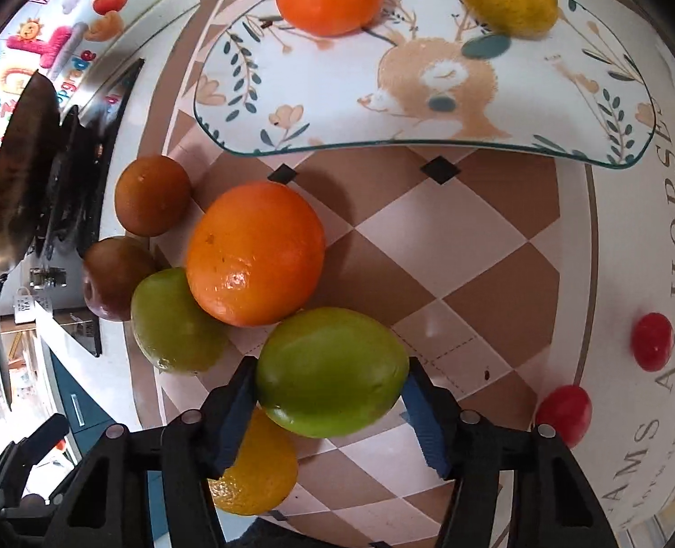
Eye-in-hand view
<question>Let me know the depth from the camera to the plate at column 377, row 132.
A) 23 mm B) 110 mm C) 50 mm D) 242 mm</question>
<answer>B)</answer>
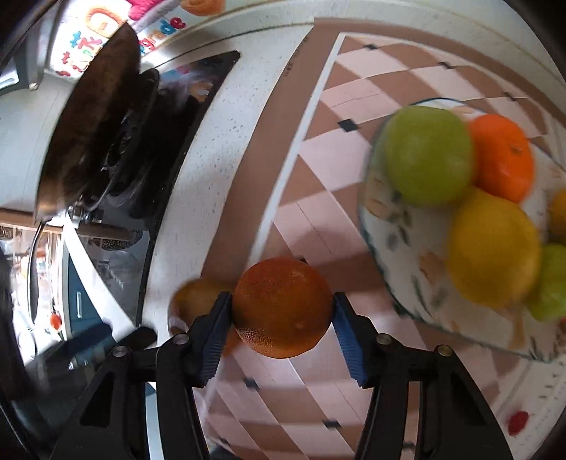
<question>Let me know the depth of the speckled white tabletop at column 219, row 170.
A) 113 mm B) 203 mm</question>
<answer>B)</answer>
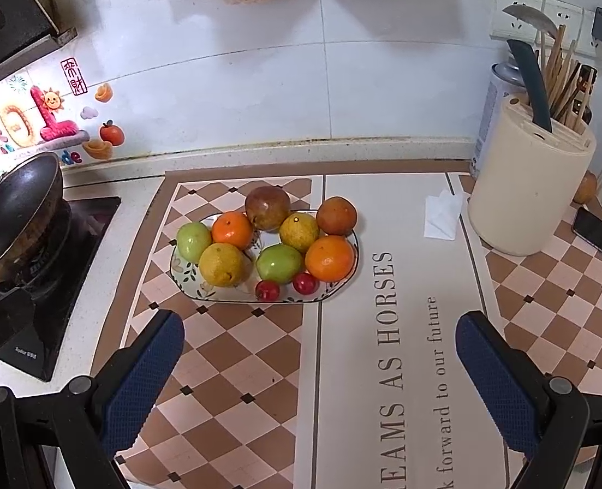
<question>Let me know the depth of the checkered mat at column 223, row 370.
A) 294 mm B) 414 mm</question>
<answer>B)</answer>
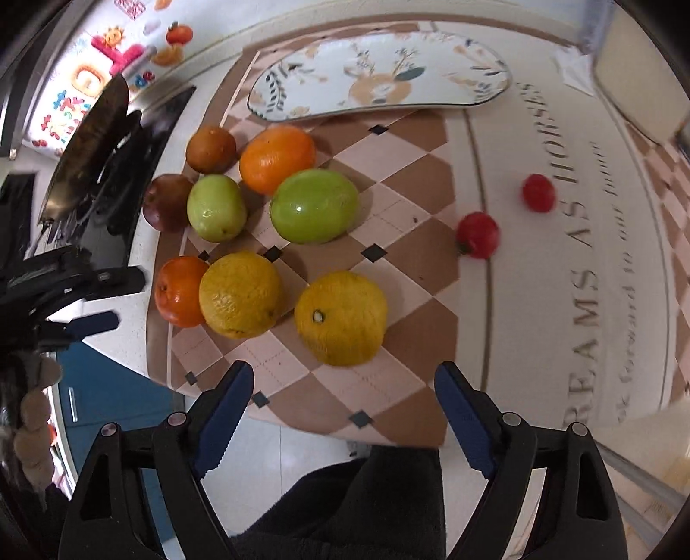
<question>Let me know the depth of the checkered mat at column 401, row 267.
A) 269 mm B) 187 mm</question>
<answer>B)</answer>
